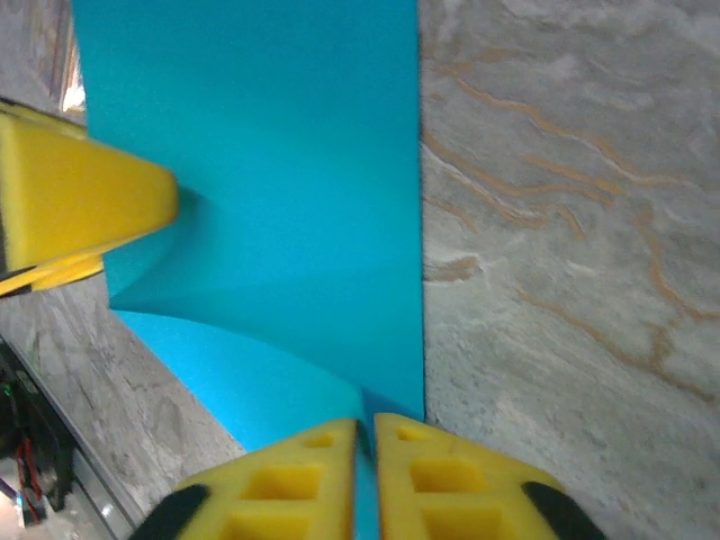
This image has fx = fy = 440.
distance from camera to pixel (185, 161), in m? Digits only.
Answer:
0.138
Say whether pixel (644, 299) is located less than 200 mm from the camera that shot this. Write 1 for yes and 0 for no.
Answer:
1
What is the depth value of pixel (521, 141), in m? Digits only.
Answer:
0.103
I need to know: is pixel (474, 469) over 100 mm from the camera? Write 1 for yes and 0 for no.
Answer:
0
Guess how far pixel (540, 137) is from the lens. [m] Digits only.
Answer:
0.101
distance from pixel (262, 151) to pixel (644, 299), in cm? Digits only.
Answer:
10.8
